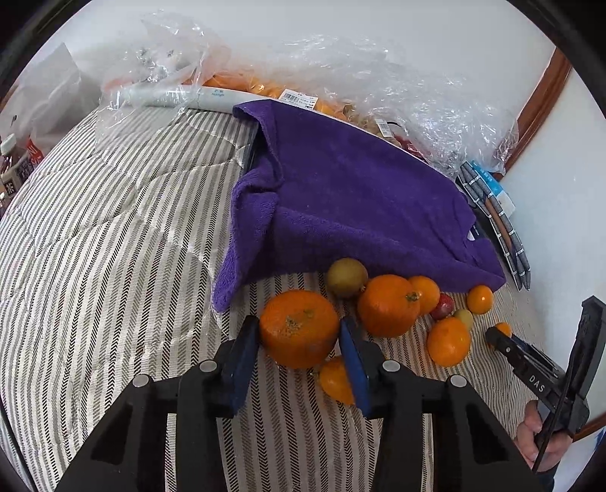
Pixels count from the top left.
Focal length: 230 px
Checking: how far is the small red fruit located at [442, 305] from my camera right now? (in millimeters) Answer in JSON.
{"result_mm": 167}
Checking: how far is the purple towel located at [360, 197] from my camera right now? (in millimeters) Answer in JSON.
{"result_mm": 223}
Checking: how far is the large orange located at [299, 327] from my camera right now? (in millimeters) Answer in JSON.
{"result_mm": 105}
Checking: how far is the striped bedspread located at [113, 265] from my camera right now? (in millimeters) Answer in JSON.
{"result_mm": 110}
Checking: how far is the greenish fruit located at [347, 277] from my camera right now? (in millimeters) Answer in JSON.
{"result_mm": 142}
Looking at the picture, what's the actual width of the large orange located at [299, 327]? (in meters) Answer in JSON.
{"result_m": 0.038}
